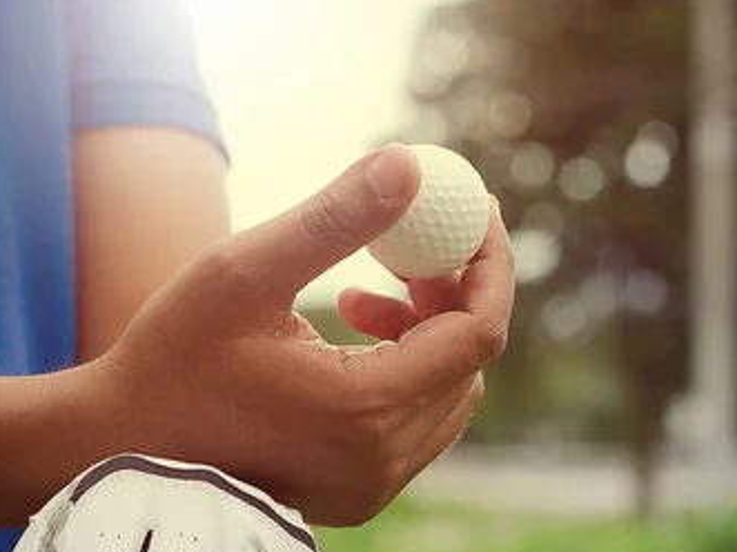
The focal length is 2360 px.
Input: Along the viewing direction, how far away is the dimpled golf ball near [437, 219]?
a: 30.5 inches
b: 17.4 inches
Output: a
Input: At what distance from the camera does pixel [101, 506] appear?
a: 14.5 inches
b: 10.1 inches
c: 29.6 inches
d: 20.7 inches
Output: c
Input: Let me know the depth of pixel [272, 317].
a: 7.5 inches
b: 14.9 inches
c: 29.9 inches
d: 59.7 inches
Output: c
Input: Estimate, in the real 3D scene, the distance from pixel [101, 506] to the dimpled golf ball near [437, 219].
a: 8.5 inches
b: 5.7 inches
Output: b
